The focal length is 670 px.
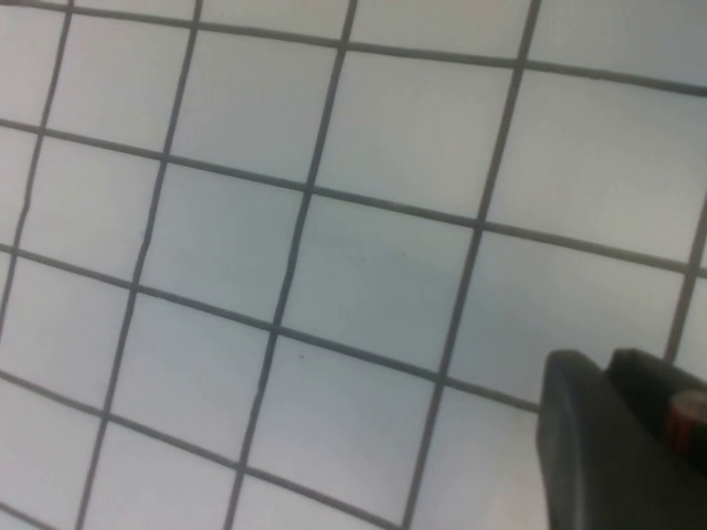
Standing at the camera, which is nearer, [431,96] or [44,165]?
[431,96]

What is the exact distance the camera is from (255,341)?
196 millimetres

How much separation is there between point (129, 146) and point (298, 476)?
115mm

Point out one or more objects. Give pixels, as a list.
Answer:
- pencil [682, 415]

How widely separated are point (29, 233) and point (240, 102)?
0.089 meters

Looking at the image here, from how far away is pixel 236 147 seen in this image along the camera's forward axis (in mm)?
200

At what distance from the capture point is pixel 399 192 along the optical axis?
182 mm

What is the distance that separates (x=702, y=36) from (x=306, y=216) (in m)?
0.108

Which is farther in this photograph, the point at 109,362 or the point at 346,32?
the point at 109,362

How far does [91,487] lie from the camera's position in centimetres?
21.5

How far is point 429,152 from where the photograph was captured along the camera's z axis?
17.9 centimetres

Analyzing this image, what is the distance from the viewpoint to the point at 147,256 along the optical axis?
210 mm

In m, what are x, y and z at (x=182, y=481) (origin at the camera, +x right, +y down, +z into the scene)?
(-0.049, 0.063, 0.203)

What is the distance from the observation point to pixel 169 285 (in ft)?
0.679

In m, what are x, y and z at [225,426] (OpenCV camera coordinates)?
(-0.035, 0.046, 0.198)

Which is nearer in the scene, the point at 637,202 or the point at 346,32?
the point at 637,202

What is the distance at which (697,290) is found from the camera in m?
0.155

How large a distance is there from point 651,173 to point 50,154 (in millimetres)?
184
